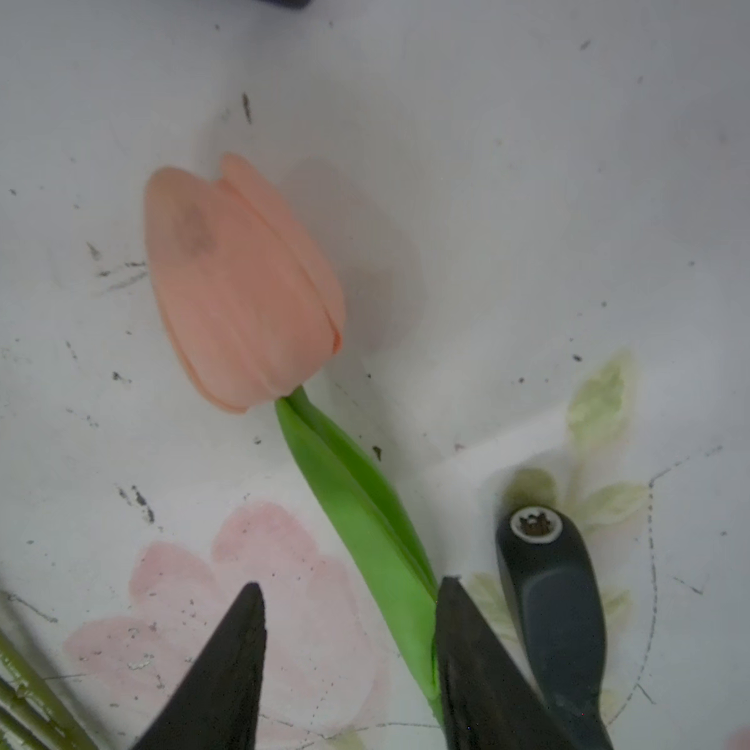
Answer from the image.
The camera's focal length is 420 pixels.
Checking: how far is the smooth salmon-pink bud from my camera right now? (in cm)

7.3 cm.

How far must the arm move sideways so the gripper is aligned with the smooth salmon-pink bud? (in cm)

Left: 1.8 cm.

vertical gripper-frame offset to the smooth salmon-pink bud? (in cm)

Up: 6.6 cm.

